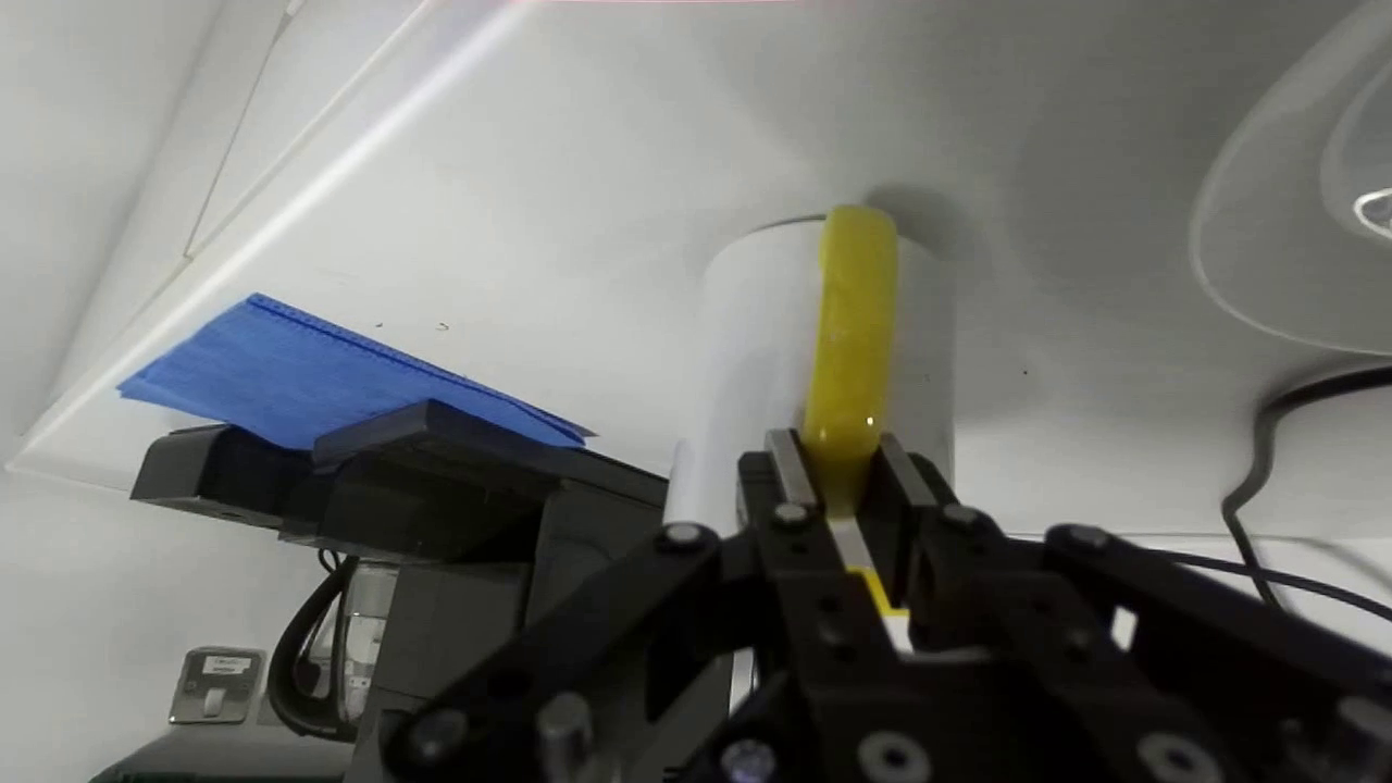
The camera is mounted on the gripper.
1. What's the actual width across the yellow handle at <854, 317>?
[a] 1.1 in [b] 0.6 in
b
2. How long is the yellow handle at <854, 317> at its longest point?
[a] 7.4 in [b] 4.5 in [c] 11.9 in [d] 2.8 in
d
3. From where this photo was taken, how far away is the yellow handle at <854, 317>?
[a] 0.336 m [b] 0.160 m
b
